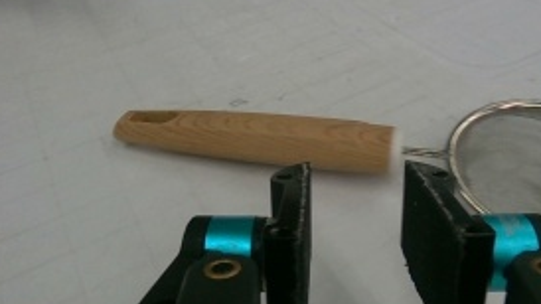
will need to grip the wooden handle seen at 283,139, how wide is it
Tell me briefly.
1.9 centimetres or so.
